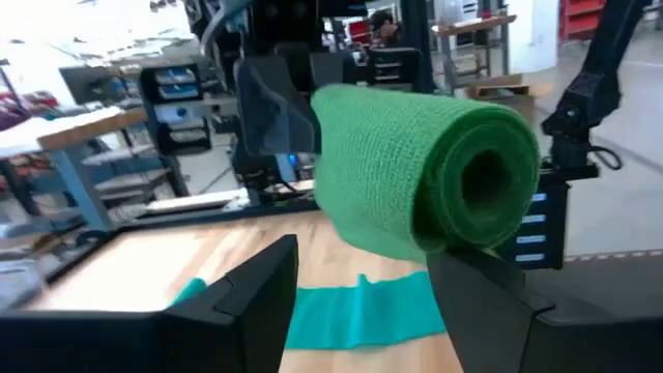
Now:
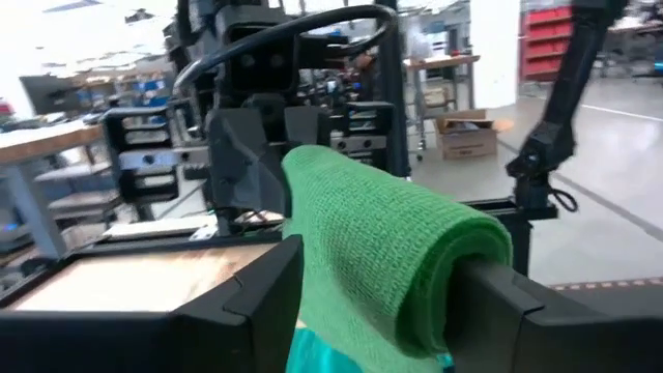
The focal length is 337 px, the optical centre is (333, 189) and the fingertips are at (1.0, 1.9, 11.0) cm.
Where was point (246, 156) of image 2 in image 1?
[273, 103]
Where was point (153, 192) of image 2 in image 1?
[188, 144]
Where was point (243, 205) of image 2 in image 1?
[273, 153]
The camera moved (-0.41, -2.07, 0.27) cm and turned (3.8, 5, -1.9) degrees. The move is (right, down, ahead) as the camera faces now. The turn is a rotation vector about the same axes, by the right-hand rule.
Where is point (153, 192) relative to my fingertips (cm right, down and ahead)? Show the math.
In image 1: (188, 144)
Lens distortion: small
Without the rotation = (188, 144) rotated by (-3.8, -5, 1.9) degrees = (154, 160)
Parallax in y = 160 - 192 = -32 px
Pixels from centre = 160 - 189 = -29 px
Depth = (focal length × move down - pixels from centre × move ahead) / parallax = (337 × (-2.07) - (-29) × 0.27) / (-32) = (-697.59 - (-7.83)) / (-32) = -689.76 / (-32) = 21.6 cm
Right of the camera = (x - centre x) × depth / focal length = (153 - 333) × 21.6 / 337 = -11.5 cm
Down from the camera = (y - centre y) × depth / focal length = (192 - 189) × 21.6 / 337 = 0.2 cm
From the fingertips = (right, down, depth) - fingertips = (-11.5, 0.2, 21.6) - (1.0, 1.9, 11.0) = (-12.5, -1.7, 10.6) cm
Between the fingers? no
